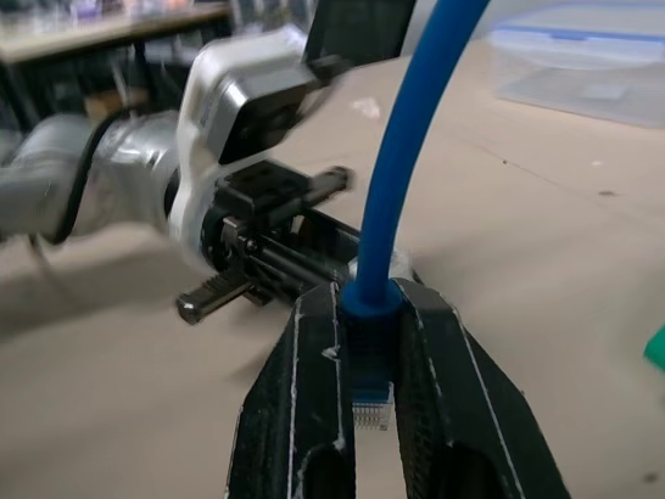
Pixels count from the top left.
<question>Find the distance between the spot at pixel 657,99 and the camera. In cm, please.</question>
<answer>38.2 cm</answer>
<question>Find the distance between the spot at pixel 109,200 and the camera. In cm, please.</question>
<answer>25.3 cm</answer>
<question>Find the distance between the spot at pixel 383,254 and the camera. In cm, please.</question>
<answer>7.9 cm</answer>
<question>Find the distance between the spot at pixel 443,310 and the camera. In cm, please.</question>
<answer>8.0 cm</answer>
